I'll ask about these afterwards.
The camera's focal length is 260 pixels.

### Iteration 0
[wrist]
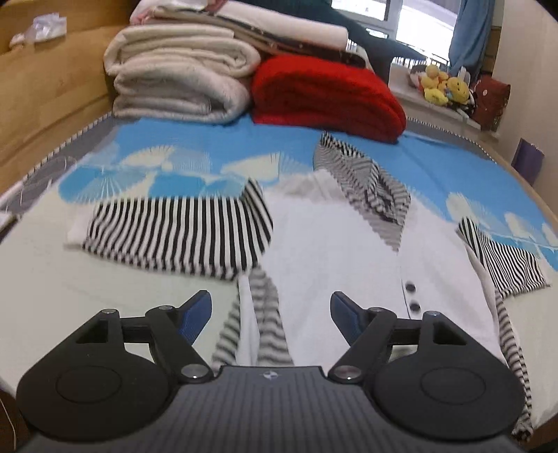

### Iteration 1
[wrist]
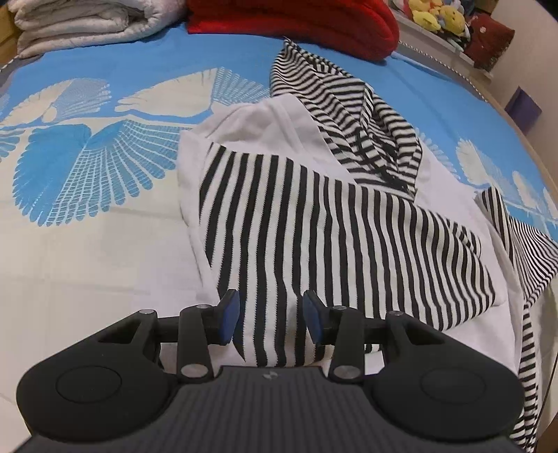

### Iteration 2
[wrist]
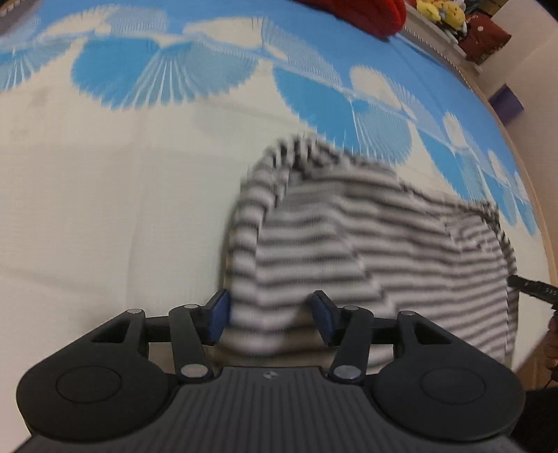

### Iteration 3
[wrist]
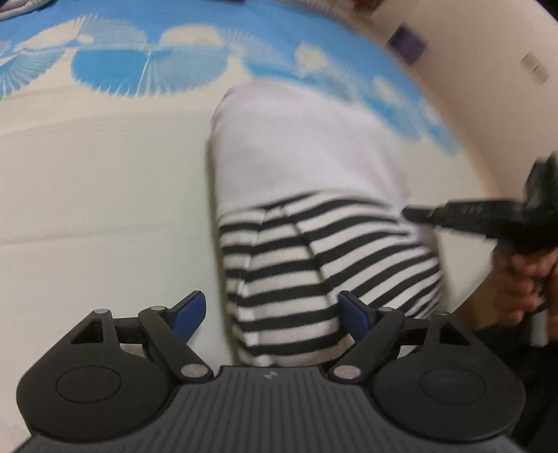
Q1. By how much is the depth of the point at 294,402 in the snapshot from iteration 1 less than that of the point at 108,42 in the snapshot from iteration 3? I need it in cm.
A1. 22.8

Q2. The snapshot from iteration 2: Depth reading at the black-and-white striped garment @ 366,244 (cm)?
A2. 20.4

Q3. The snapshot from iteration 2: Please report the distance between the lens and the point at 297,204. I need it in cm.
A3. 19.5

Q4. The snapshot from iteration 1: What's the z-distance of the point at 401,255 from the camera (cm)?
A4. 25.0

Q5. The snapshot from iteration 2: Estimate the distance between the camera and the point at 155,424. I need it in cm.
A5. 3.9

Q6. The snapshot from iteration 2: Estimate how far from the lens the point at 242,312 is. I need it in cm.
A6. 13.9

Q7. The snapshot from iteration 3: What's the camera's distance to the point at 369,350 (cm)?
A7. 6.9

